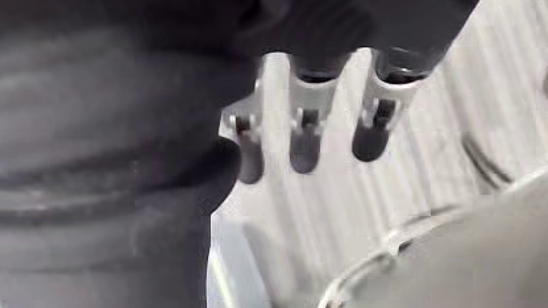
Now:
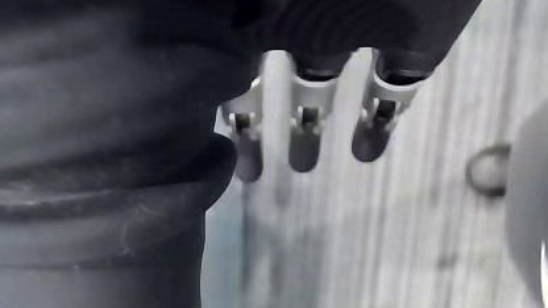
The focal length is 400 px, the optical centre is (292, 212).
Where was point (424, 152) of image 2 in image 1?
[405, 173]
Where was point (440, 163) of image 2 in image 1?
[424, 178]
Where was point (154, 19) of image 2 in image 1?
on the gripper
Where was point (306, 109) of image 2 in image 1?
on the gripper
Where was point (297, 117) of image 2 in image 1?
on the gripper
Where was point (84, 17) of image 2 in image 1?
on the gripper
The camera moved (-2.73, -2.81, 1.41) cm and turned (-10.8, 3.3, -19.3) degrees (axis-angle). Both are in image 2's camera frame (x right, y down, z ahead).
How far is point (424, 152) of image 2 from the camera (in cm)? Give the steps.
In image 1: (405, 173)
Lens distortion: small
Corrected for the turn = (405, 173) rotated by (10.8, -3.3, 19.3) degrees = (403, 134)
Shift in x = 403 − 424 = -21 px
Pixels from centre = 403 − 292 = 111 px
Depth = (focal length × move right − pixels from centre × move ahead) / shift = (400 × (-2.73) − 111 × 1.41) / (-21) = (-1092 − 156.51) / (-21) = -1248.51 / (-21) = 59.5 cm
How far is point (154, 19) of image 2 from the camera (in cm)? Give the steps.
In image 1: it moves with the camera, so can't triangulate
Estimated depth ≈ 4.2 cm
